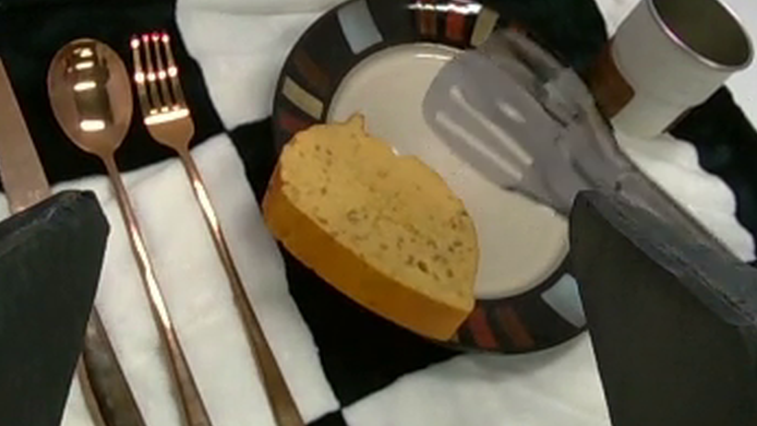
Right or left: which direction should I push the cup to widen its gap from the photo's centre line?
right
Assuming x increases rightward, does the cup have a larger x-coordinate than the image's centre pixel?
yes
